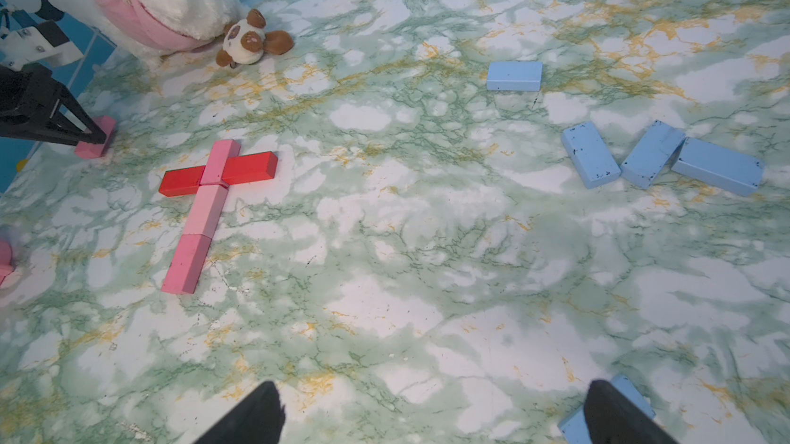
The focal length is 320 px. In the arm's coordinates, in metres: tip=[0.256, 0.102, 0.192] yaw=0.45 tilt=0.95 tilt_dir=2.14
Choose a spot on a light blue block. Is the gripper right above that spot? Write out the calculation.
Light blue block: pixel (574, 431)
Going straight down, the gripper lands at: (463, 395)
Offset right in the picture: about 0.078 m
Offset up in the picture: about -0.020 m
Picture right, in the arm's axes = (cos(yaw), sin(yaw)) = (cos(0.45), sin(0.45)) = (0.900, 0.435)
Picture up, in the arm's axes = (-sin(yaw), cos(yaw)) = (-0.435, 0.900)
Move = offset right * picture right + offset up * picture up = 0.078 * (0.900, 0.435) + (-0.020) * (-0.435, 0.900) = (0.079, 0.016) m
New position = tip + move = (0.256, 0.102) + (0.079, 0.016) = (0.335, 0.118) m
Distance to move = sqrt(0.079^2 + 0.016^2) = 0.081 m
Lined up (within 0.02 m)? 0.081 >= 0.02, so no
